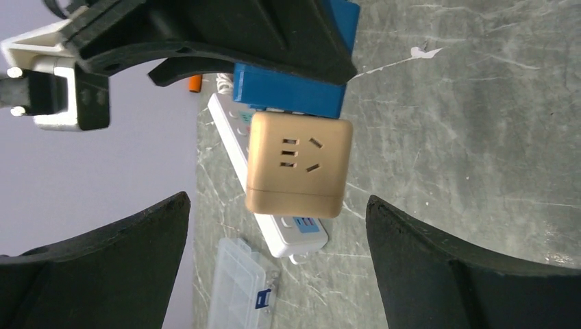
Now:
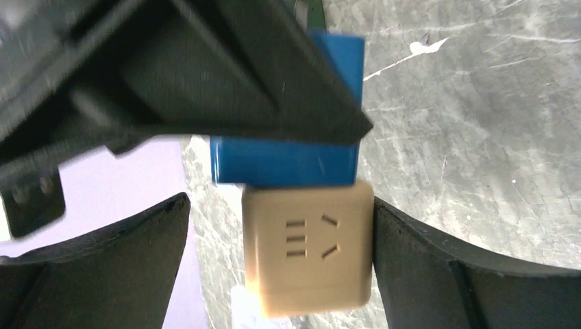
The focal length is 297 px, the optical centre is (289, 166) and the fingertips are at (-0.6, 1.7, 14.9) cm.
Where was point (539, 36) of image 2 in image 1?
[511, 60]
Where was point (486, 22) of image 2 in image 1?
[474, 41]
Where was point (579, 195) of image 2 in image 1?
[512, 196]
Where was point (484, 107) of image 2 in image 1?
[457, 112]
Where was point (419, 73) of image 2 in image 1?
[413, 75]
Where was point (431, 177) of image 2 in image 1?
[405, 166]
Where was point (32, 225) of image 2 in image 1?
[89, 125]
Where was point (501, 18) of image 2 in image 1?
[486, 38]
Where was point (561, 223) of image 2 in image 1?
[494, 217]
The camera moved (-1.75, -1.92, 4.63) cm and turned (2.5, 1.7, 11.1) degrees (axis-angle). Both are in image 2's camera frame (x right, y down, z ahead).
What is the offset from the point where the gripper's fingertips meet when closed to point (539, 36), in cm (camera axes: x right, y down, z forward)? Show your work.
In image 1: (511, 60)
Lens distortion: small
Without the rotation = (511, 60) rotated by (-2.5, -1.7, -11.1) degrees = (472, 38)
Shift in x = 472 − 539 = -67 px
Pixels from centre = 472 − 289 = 183 px
Depth = (focal length × move right − pixels from centre × move ahead) / shift = (297 × (-1.75) − 183 × 4.63) / (-67) = (-519.75 − 847.29) / (-67) = -1367.04 / (-67) = 20.4 cm
Right of the camera ≈ 17.4 cm
Down from the camera ≈ -9.0 cm
Offset = (right, down, depth) − fingertips = (17.4, -9.0, 20.4) − (-0.6, 1.7, 14.9) = (18.0, -10.7, 5.5) cm
Between the fingers? no
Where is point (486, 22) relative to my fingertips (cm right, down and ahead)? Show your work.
In image 1: (474, 41)
Lens distortion: small
Without the rotation = (474, 41) rotated by (-2.5, -1.7, -11.1) degrees = (434, 27)
Shift in x = 434 − 486 = -52 px
Pixels from centre = 434 − 289 = 145 px
Depth = (focal length × move right − pixels from centre × move ahead) / shift = (297 × (-1.75) − 145 × 4.63) / (-52) = (-519.75 − 671.35) / (-52) = -1191.1 / (-52) = 22.9 cm
Right of the camera ≈ 15.4 cm
Down from the camera ≈ -11.2 cm
Offset = (right, down, depth) − fingertips = (15.4, -11.2, 22.9) − (-0.6, 1.7, 14.9) = (16.0, -12.9, 8.0) cm
Between the fingers? no
